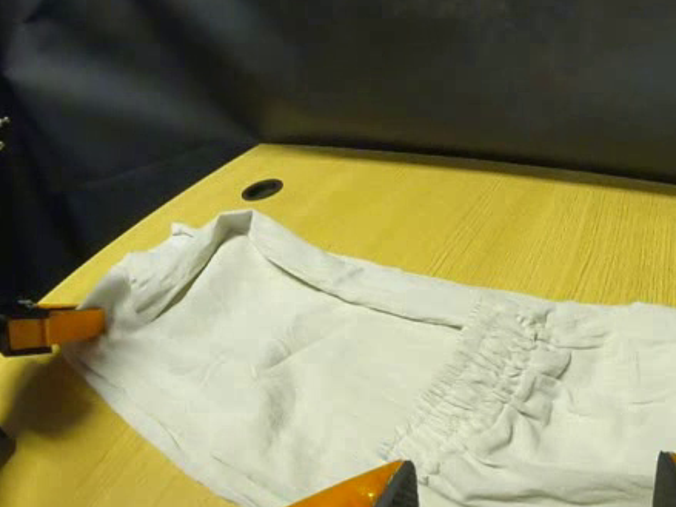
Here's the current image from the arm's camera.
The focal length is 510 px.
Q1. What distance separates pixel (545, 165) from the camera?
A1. I'd say 56.6 centimeters.

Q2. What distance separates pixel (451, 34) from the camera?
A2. I'd say 47.5 centimeters.

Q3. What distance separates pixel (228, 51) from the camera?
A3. I'd say 62.6 centimeters.

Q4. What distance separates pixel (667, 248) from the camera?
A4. I'd say 38.9 centimeters.

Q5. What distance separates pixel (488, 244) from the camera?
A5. I'd say 47.0 centimeters.

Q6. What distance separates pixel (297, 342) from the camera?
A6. I'd say 37.6 centimeters.

